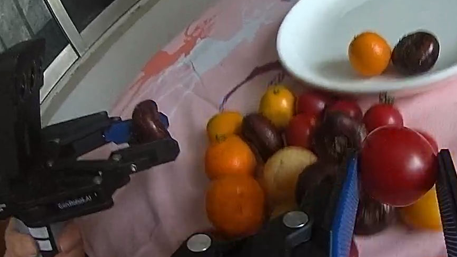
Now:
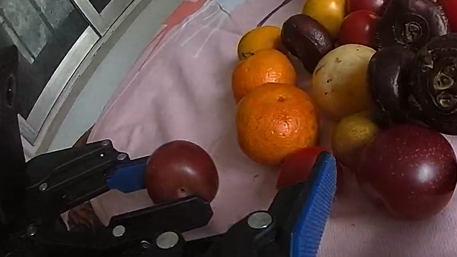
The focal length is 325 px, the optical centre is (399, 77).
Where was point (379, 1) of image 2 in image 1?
[321, 105]
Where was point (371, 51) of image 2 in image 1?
[307, 158]
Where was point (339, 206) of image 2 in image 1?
out of view
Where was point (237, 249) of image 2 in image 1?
on the gripper
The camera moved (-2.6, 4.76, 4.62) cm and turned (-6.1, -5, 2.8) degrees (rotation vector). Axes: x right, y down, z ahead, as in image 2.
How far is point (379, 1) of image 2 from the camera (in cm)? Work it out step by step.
In image 1: (321, 105)
Lens distortion: small
Without the rotation = (321, 105) rotated by (6.1, 5, -2.8) degrees = (351, 73)
Parallax in y = 73 - 1 = 72 px
Pixels from centre = 73 - 77 = -4 px
Depth = (focal length * move down - pixels from centre * move ahead) / parallax = (325 * 4.76 - (-4) * 4.62) / 72 = (1547 - (-18.48)) / 72 = 1565.48 / 72 = 21.7 cm
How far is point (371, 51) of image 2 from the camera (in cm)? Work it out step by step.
In image 1: (307, 158)
Lens distortion: small
Without the rotation = (307, 158) rotated by (6.1, 5, -2.8) degrees = (342, 124)
Parallax in y = 124 - 51 = 73 px
Pixels from centre = 124 - 77 = 47 px
Depth = (focal length * move down - pixels from centre * move ahead) / parallax = (325 * 4.76 - 47 * 4.62) / 73 = (1547 - 217.14) / 73 = 1329.86 / 73 = 18.2 cm
